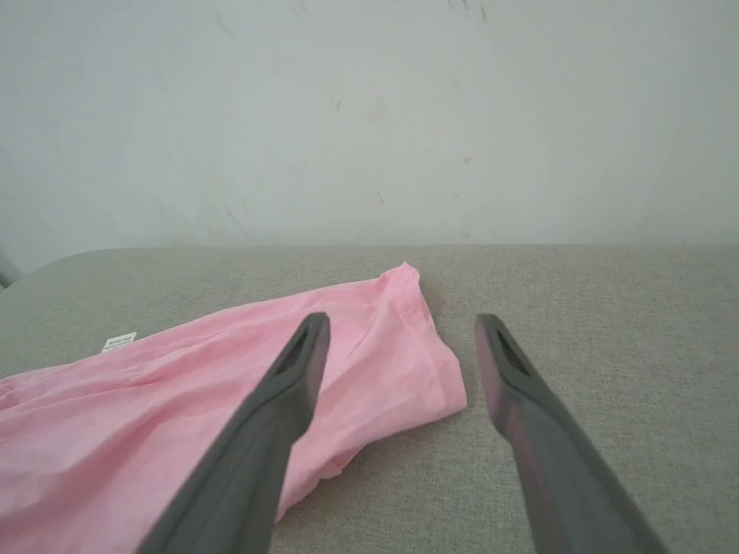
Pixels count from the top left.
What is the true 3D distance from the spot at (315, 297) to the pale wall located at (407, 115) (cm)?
Taking depth into account, the spot at (315, 297) and the pale wall located at (407, 115) are 26.5 centimetres apart.
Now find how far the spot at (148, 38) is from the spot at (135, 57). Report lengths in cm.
Between the spot at (135, 57) and the spot at (148, 38), the distance is 3.9 centimetres.
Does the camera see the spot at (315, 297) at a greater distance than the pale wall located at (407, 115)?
no
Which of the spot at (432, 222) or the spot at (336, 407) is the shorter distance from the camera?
Of the two, the spot at (432, 222) and the spot at (336, 407), the one nearest the camera is the spot at (336, 407).
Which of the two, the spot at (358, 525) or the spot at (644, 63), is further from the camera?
From the camera's viewpoint, the farther of the spot at (358, 525) and the spot at (644, 63) is the spot at (644, 63).
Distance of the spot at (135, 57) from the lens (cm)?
The spot at (135, 57) is at a depth of 51.3 centimetres.
